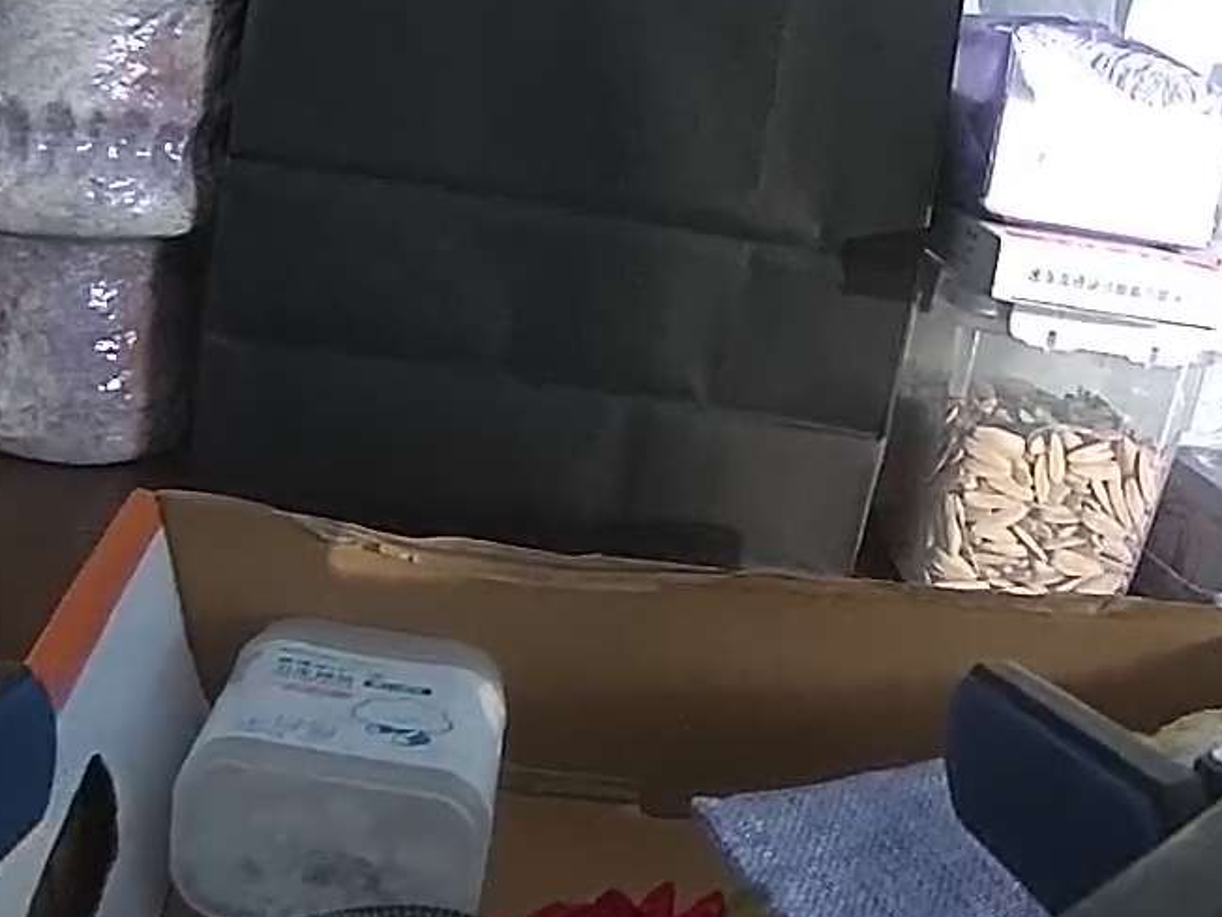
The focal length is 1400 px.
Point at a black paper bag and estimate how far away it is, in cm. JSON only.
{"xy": [589, 94], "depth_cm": 49.1}
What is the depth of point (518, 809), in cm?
34.0
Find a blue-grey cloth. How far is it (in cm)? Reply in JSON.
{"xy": [870, 872], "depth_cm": 24.7}
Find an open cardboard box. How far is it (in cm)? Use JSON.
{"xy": [701, 629], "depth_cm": 34.1}
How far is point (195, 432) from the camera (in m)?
0.521
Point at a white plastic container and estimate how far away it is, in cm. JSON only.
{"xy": [336, 769], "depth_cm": 26.4}
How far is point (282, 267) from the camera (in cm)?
50.6
